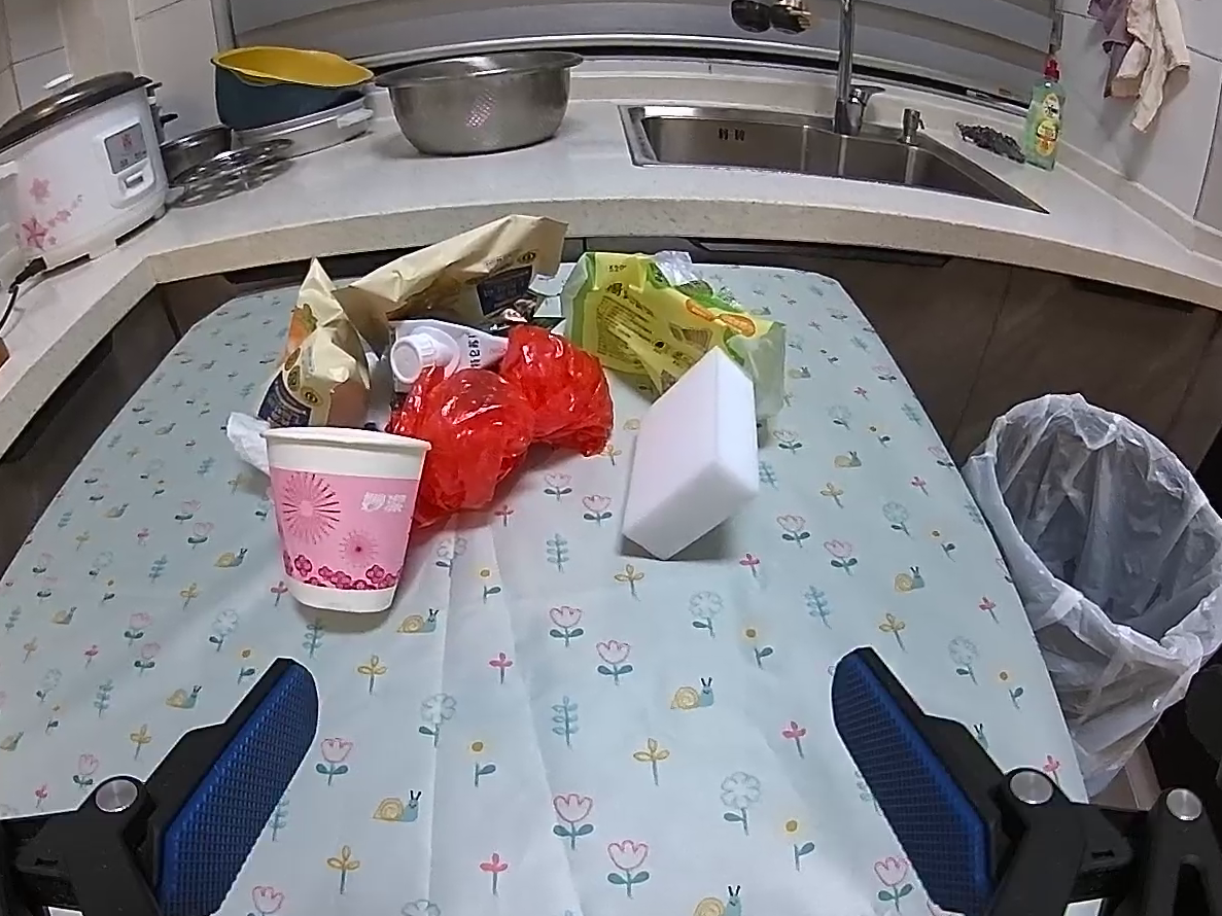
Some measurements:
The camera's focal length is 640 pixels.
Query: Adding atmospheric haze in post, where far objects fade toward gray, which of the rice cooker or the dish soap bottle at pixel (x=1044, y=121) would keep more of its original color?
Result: the rice cooker
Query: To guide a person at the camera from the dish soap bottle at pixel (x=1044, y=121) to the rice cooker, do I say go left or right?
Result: left
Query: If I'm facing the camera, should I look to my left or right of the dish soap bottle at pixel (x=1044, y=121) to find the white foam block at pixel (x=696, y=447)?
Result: right
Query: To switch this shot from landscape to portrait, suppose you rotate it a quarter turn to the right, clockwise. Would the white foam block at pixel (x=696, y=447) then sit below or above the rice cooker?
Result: below
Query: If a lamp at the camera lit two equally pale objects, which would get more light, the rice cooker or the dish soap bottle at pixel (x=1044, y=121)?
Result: the rice cooker
